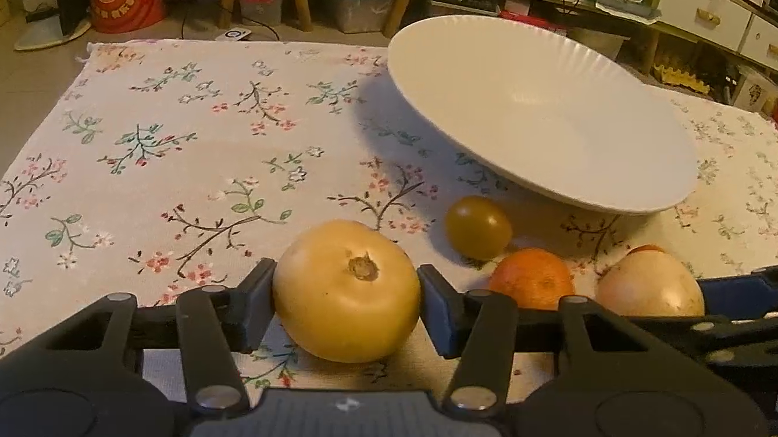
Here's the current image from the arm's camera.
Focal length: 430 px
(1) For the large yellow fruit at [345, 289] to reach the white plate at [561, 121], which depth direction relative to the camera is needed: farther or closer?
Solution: Farther.
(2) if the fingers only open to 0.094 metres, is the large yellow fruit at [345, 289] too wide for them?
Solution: No.
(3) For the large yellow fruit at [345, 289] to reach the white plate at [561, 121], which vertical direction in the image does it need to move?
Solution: Up.
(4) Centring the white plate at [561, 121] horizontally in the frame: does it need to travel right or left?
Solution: Left.
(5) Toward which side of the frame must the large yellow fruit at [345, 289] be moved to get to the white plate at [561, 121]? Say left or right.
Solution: Right.
